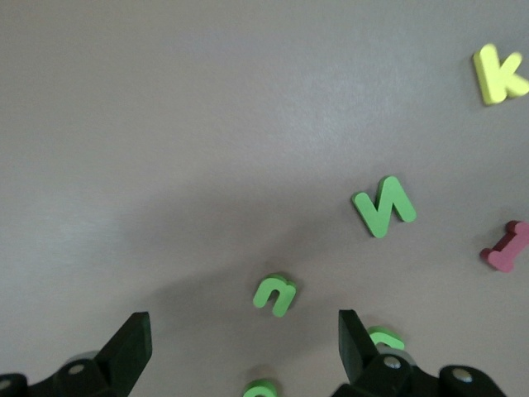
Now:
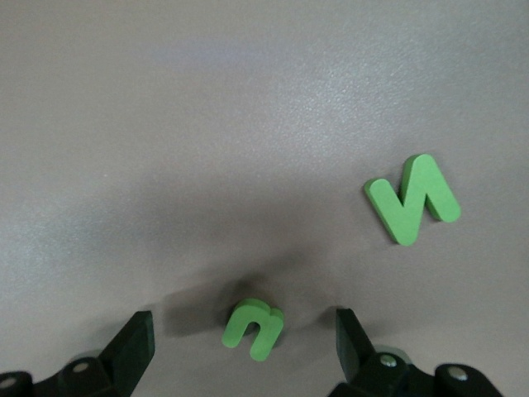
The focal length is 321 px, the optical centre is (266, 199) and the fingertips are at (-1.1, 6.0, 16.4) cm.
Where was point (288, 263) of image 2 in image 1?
[299, 250]
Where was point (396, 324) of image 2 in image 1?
[373, 293]
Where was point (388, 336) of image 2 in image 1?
[368, 301]
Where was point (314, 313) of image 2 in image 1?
[317, 285]
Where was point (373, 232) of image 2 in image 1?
[357, 228]
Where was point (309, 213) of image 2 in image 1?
[314, 215]
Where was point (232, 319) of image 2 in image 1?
[260, 287]
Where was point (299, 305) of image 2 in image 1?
[307, 278]
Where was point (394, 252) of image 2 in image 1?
[372, 242]
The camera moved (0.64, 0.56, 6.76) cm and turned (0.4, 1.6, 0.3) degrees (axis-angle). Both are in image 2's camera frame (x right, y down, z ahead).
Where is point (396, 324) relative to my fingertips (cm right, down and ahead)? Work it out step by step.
Match in image 1: (373, 293)
Lens distortion: small
Corrected for the turn = (373, 293) rotated by (-0.4, -1.6, -0.3) degrees = (364, 294)
Shift in x = 364 - 396 = -32 px
Pixels from centre = 364 - 266 = 98 px
Depth = (focal length * move right - pixels from centre * move ahead) / shift = (321 * 0.64 - 98 * 6.76) / (-32) = (205.44 - 662.48) / (-32) = -457.04 / (-32) = 14.3 cm
Right of the camera = (x - centre x) * depth / focal length = (396 - 266) * 14.3 / 321 = 5.8 cm
Down from the camera = (y - centre y) * depth / focal length = (324 - 199) * 14.3 / 321 = 5.6 cm
From the fingertips = (right, down, depth) - fingertips = (5.8, 5.6, 14.3) - (-1.1, 6.0, 16.4) = (6.9, -0.4, -2.1) cm
Would closing now pinch that exact spot? no
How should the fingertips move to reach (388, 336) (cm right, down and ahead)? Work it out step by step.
Match in image 1: (368, 301)
Lens distortion: small
Corrected for the turn = (368, 301) rotated by (-0.4, -1.6, -0.3) degrees = (359, 302)
Shift in y = 302 - 336 = -34 px
Pixels from centre = 302 - 199 = 103 px
Depth = (focal length * move down - pixels from centre * move ahead) / shift = (321 * 0.56 - 103 * 6.76) / (-34) = (179.76 - 696.28) / (-34) = -516.52 / (-34) = 15.2 cm
Right of the camera = (x - centre x) * depth / focal length = (388 - 266) * 15.2 / 321 = 5.8 cm
Down from the camera = (y - centre y) * depth / focal length = (336 - 199) * 15.2 / 321 = 6.5 cm
From the fingertips = (right, down, depth) - fingertips = (5.8, 6.5, 15.2) - (-1.1, 6.0, 16.4) = (6.9, 0.5, -1.2) cm
Would closing now pinch that exact spot? no
